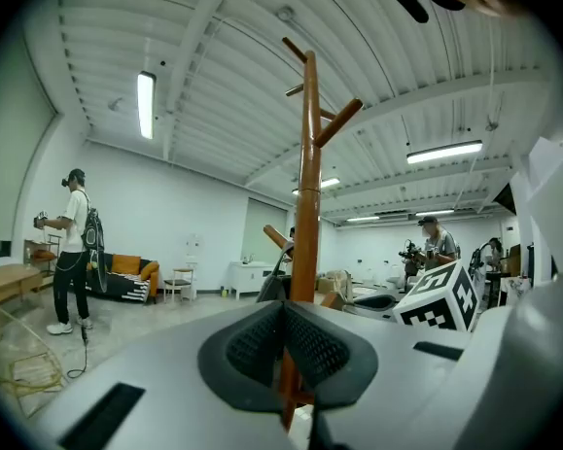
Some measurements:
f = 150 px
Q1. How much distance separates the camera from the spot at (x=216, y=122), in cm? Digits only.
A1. 255.1

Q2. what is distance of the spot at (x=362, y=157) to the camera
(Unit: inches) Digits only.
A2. 127.4

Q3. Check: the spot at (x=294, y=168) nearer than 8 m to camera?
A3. Yes.

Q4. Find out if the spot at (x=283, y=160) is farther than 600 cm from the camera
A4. No.

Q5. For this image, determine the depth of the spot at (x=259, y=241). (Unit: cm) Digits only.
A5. 569.7

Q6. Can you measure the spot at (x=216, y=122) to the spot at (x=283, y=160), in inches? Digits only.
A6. 68.2

